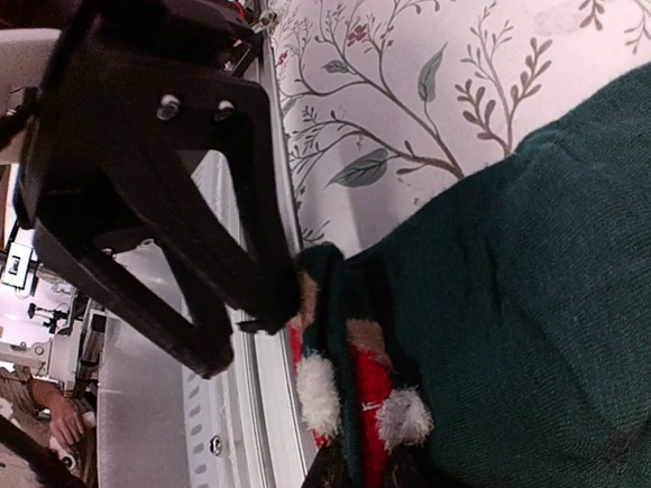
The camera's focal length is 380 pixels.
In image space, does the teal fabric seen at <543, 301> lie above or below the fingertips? In the photo, the teal fabric seen at <543, 301> is above the fingertips.
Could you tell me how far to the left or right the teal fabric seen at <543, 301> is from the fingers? From here, 3.3 cm right.
